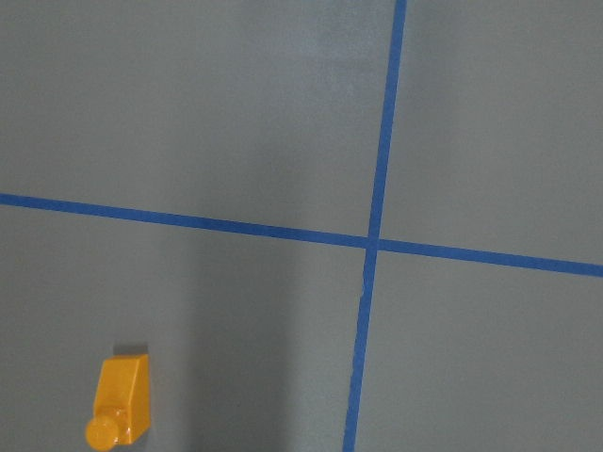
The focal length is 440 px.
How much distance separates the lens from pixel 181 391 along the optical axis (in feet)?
1.248

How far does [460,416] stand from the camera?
1.204ft

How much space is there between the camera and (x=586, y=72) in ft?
1.230

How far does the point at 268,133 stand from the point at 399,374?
23.8cm

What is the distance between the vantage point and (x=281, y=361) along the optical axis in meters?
0.377

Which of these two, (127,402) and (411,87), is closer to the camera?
(127,402)

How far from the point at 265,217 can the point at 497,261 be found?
202 millimetres

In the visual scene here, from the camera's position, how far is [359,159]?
382 millimetres

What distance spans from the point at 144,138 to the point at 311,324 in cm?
22.3

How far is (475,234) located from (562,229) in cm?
7.4

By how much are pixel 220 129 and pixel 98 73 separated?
0.410ft

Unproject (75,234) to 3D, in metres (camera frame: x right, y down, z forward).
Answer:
(-0.204, 0.009, 0.392)

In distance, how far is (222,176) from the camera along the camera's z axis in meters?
0.388

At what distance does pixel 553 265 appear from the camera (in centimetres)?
36.9

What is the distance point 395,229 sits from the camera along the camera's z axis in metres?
0.377

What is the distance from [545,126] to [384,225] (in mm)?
162

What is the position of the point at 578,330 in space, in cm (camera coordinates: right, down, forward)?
(23.2, 8.9, 36.6)

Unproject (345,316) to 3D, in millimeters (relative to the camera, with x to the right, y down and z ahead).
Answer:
(37, 80, 376)

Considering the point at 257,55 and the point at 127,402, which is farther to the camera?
the point at 257,55

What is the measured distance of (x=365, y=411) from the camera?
0.371 metres
